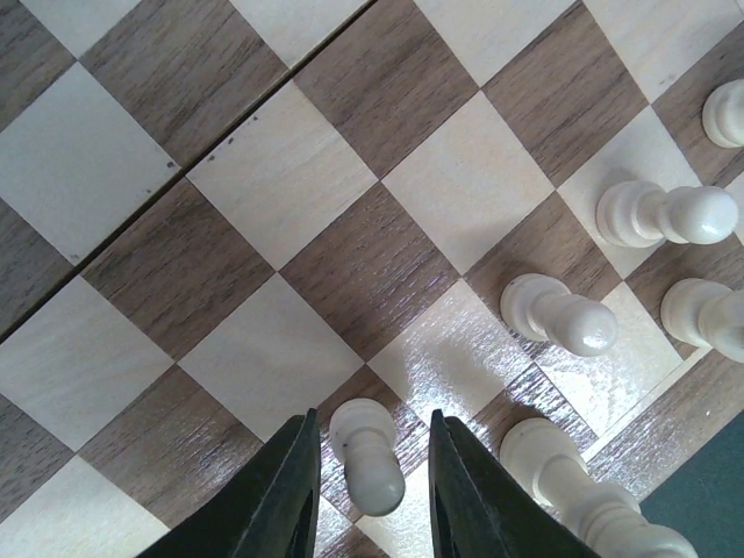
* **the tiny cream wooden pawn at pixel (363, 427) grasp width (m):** 0.012
